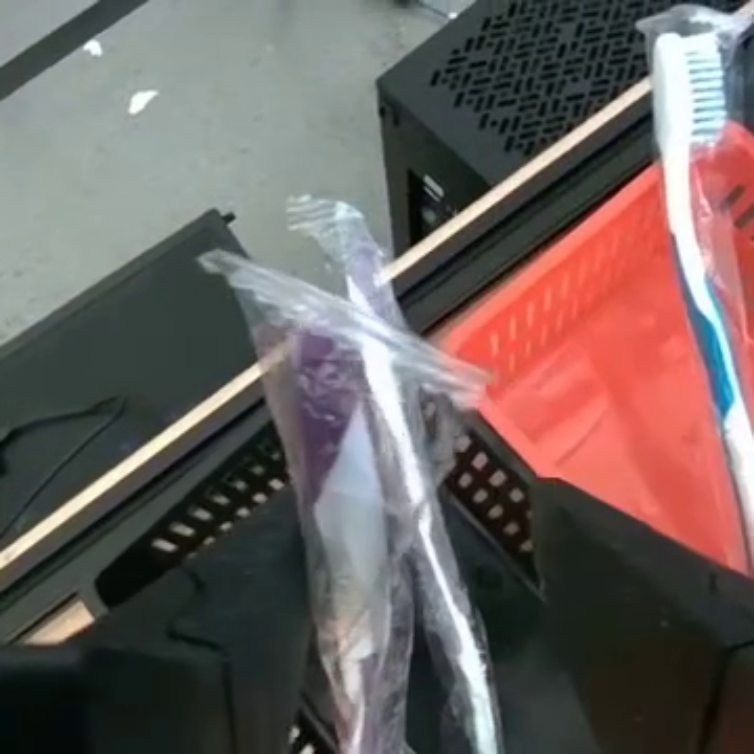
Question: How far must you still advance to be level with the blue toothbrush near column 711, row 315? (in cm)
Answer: 8.5 cm

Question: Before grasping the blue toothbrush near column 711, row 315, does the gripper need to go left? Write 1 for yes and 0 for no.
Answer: 0

